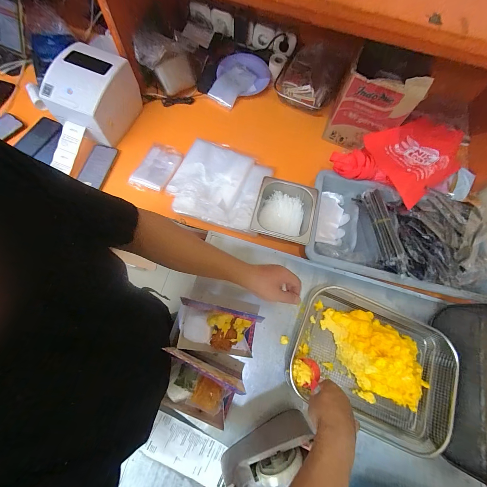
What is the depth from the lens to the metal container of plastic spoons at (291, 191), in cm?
67.6
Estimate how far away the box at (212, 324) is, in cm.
53.4
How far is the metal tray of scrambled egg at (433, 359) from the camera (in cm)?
55.6
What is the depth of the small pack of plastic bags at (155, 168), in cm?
74.6
